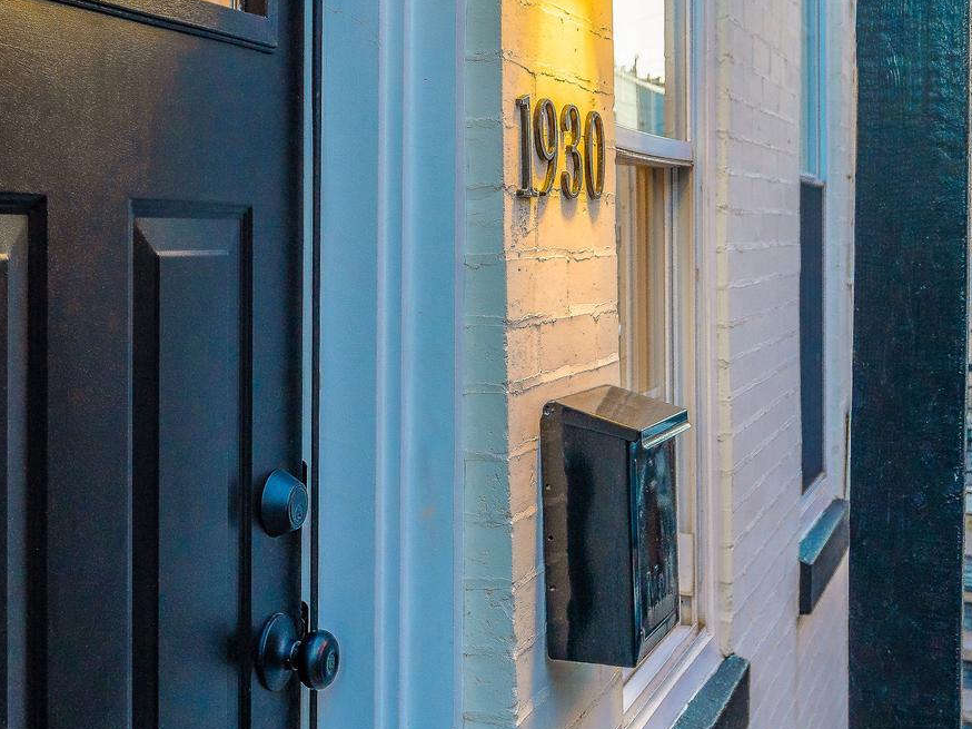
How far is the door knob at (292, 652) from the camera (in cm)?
141.6
